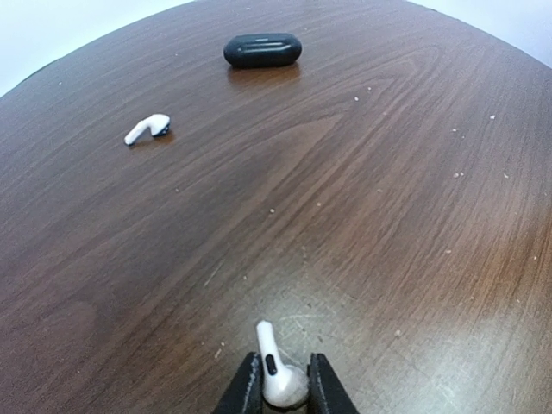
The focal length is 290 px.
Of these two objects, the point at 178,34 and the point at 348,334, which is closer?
the point at 348,334

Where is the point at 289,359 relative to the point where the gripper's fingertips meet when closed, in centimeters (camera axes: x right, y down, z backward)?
(0.1, 0.0, -0.5)

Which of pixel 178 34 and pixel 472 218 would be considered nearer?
pixel 472 218

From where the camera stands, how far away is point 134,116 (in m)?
0.190

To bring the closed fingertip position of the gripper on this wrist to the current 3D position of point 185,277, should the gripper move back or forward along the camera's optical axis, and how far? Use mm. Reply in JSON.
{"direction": "forward", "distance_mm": 25}

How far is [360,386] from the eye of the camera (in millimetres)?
91

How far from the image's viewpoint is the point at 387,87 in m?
0.209

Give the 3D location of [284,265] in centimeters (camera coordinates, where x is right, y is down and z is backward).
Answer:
(0.0, 2.1, -12.1)

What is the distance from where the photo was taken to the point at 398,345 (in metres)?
0.099

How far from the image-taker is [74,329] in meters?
0.101

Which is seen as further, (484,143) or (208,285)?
(484,143)

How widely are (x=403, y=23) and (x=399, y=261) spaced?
38.1 cm

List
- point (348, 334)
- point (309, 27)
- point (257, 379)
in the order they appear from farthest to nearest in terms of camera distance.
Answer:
point (309, 27) → point (348, 334) → point (257, 379)

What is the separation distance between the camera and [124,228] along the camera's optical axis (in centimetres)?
13.2

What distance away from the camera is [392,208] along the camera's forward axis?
0.454 feet

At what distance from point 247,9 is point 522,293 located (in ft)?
1.493

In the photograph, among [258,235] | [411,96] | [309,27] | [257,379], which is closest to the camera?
[257,379]

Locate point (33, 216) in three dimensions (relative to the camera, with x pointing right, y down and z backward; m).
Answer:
(-0.159, 0.001, -0.137)

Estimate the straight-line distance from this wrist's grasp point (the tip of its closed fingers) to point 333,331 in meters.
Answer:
0.023

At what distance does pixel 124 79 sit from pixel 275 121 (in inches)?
6.82

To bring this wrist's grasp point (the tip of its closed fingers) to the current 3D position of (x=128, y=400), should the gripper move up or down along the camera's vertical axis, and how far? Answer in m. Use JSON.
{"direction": "down", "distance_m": 0.018}

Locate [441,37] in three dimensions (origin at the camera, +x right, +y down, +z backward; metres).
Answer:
(0.217, -0.245, -0.308)

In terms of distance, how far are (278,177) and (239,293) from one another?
6.5 centimetres

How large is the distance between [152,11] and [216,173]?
484mm

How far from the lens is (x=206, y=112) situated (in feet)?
0.617

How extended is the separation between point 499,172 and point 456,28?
376 mm

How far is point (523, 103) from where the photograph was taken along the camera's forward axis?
0.216 metres
